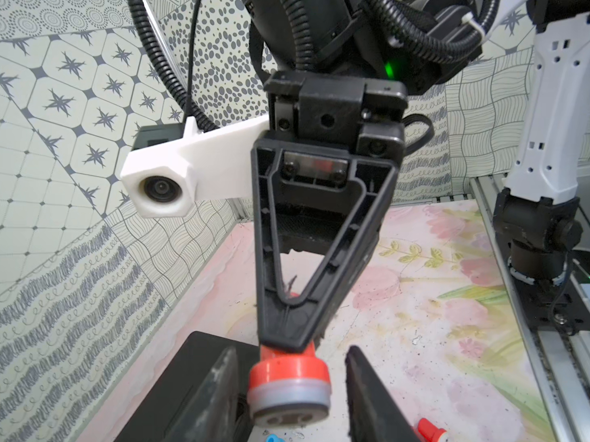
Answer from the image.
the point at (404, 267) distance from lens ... 0.55m
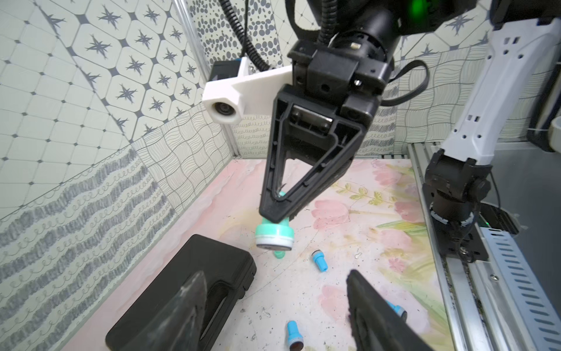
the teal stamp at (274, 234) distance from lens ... 0.12m
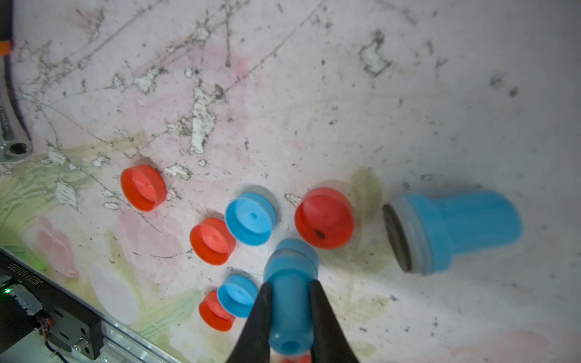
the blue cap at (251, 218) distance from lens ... 0.11m
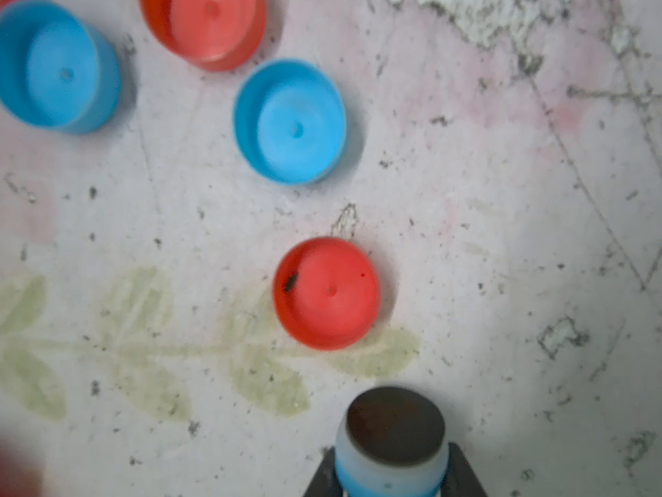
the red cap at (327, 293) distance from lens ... 0.09m
